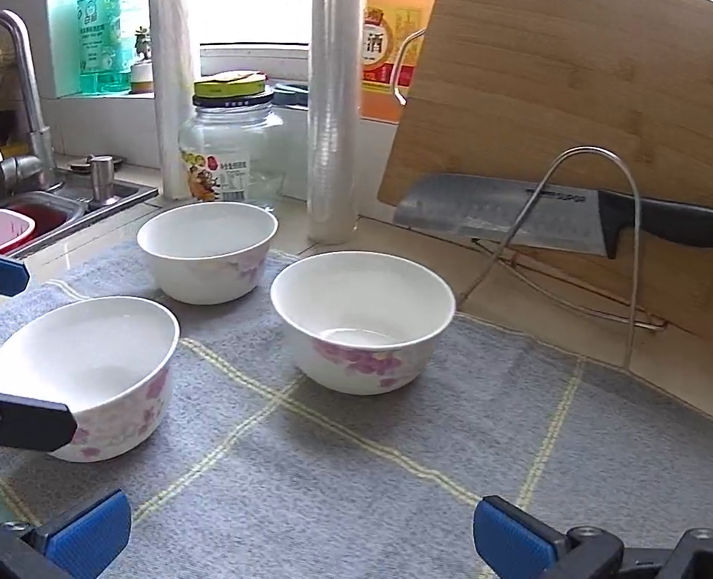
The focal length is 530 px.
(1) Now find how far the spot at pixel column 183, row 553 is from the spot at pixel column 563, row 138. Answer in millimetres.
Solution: 370 millimetres
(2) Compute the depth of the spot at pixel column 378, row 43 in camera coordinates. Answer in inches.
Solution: 19 inches
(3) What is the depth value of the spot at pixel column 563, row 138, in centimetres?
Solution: 37 centimetres
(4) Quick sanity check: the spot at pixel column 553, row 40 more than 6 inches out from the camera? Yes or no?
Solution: yes
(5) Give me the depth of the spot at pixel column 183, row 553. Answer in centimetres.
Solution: 21 centimetres
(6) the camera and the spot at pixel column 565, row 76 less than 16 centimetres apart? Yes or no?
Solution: no
